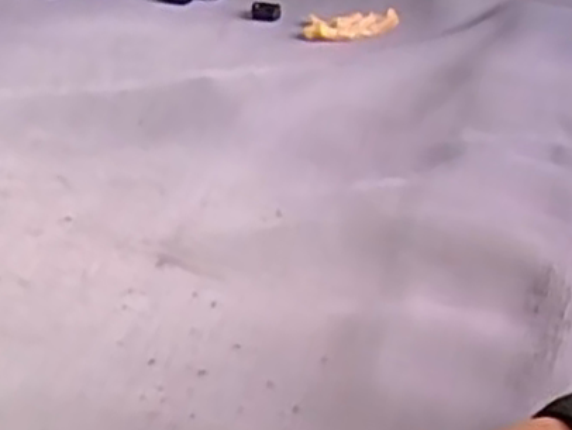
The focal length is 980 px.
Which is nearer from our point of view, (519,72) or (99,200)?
(99,200)

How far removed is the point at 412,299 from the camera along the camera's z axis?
449 mm

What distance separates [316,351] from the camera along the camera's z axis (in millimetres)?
435

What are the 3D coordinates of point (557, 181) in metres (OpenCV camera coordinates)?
(0.143, -0.018, 0.509)

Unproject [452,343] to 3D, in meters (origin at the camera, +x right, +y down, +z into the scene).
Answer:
(0.073, 0.056, 0.431)

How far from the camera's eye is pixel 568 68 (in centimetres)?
59.2

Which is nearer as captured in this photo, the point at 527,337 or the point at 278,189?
the point at 527,337

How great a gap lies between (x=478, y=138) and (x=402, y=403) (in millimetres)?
187

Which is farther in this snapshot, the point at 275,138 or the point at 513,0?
the point at 513,0

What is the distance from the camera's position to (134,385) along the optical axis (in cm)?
43.0

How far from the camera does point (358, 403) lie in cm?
41.0

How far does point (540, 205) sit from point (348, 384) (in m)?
0.15

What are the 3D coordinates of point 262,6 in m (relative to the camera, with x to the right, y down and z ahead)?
(-0.016, -0.147, 0.687)

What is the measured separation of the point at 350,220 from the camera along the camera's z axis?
1.614 feet

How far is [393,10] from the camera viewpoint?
25.98 inches

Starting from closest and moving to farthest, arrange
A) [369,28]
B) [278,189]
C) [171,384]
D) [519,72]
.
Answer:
[171,384], [278,189], [519,72], [369,28]

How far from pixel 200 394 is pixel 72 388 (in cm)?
5.7

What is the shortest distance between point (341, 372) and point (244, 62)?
0.875 ft

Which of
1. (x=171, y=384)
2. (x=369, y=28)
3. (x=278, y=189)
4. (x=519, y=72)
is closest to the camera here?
(x=171, y=384)

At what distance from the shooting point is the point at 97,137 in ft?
1.89

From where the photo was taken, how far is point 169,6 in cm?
71.3

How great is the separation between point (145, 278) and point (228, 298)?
0.149 feet

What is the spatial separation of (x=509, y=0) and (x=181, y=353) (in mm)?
353
